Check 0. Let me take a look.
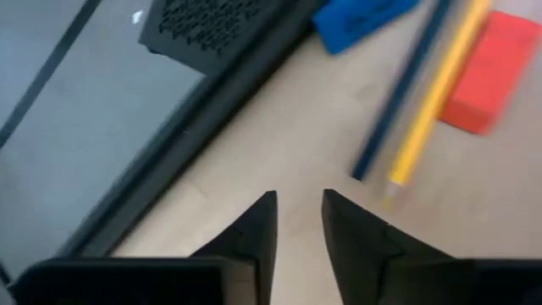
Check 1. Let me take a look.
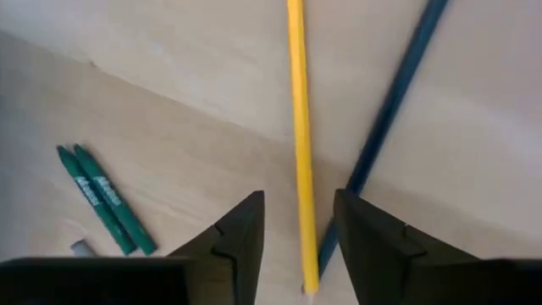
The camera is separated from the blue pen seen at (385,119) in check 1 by 0.122 meters.
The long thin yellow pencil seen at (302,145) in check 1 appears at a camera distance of 0.129 meters.
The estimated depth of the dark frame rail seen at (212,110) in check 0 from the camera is 0.138 meters.
